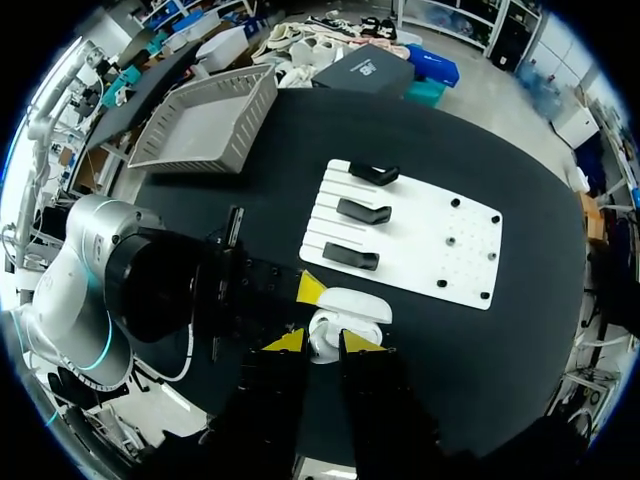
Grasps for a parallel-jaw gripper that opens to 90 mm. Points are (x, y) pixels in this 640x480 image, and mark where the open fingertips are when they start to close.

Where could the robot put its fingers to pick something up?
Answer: [[346, 273], [354, 242]]

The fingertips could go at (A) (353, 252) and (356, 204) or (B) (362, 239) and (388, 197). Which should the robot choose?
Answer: B

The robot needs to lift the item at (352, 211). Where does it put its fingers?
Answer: [[359, 230], [366, 201]]

